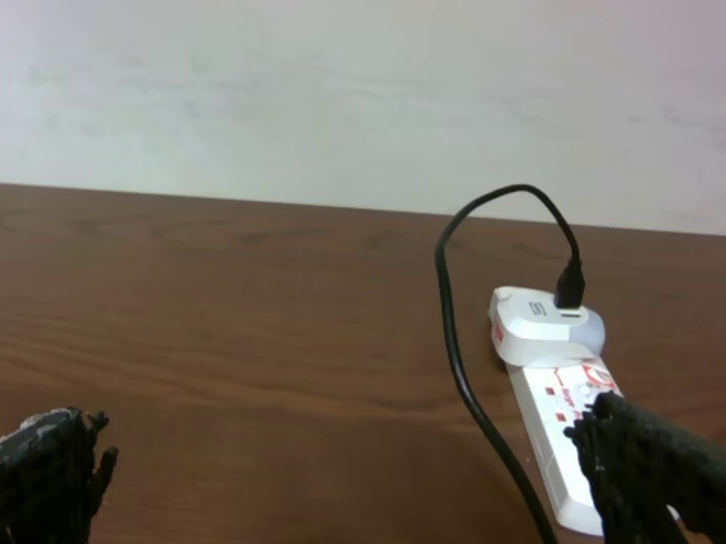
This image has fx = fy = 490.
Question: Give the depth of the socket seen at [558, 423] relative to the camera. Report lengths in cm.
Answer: About 29.6 centimeters.

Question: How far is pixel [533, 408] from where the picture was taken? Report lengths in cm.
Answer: About 31.6 centimeters.

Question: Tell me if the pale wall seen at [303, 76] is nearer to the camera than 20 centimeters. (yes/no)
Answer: No.

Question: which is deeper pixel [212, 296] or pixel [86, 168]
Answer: Pixel [86, 168].

